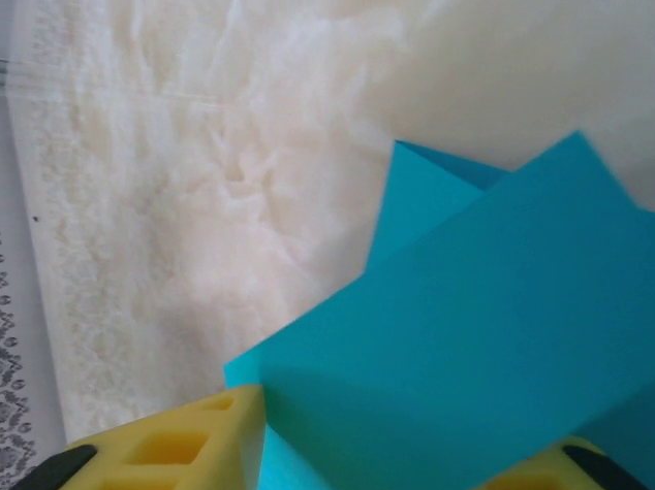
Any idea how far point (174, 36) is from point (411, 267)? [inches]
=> about 6.7 inches
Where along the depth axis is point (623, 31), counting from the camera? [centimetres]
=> about 6.6 centimetres
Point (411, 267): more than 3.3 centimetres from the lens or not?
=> yes
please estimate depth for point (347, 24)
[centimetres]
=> about 10.9 centimetres
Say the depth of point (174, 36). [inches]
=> about 7.2 inches
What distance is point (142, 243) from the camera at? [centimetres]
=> about 24.0 centimetres
